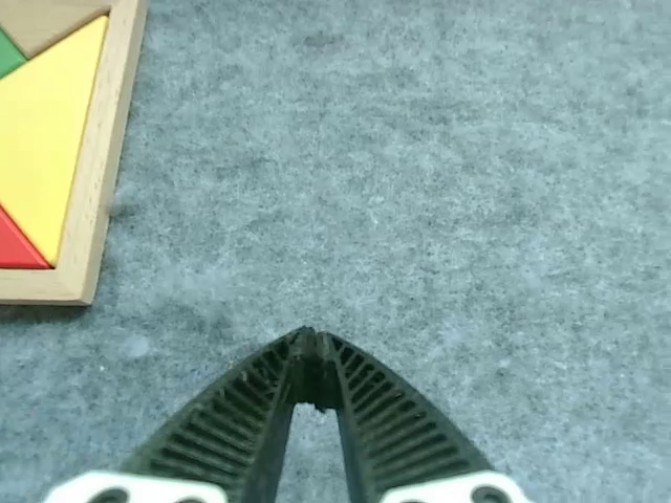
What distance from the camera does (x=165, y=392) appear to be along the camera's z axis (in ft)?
0.47

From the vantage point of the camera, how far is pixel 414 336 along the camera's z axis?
153mm

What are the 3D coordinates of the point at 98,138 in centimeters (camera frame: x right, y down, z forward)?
(-8.4, -3.8, 16.0)

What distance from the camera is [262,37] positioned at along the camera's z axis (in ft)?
0.61

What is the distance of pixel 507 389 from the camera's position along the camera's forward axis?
149 millimetres

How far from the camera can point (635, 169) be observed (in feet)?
0.57

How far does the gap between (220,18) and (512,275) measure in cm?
14.8

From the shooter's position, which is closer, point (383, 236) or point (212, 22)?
point (383, 236)

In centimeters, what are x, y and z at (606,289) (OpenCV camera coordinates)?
(8.7, 1.3, 16.0)

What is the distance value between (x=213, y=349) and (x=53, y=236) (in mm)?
61

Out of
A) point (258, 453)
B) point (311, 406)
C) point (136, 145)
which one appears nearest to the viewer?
point (258, 453)

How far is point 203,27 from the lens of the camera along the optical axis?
0.19 meters

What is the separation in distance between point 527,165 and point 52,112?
0.17m

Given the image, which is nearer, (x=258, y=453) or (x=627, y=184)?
(x=258, y=453)

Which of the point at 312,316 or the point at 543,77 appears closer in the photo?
the point at 312,316

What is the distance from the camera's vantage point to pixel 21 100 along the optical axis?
6.38 inches

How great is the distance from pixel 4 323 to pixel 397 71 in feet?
0.53

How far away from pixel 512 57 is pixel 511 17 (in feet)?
0.07

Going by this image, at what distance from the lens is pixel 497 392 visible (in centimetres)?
14.9

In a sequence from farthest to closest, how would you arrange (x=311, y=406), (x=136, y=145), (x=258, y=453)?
(x=136, y=145), (x=311, y=406), (x=258, y=453)

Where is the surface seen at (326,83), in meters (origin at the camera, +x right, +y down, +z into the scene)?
(-0.008, -0.064, 0.181)

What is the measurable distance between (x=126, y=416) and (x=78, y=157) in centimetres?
8.5

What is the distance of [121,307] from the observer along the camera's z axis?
0.15 meters
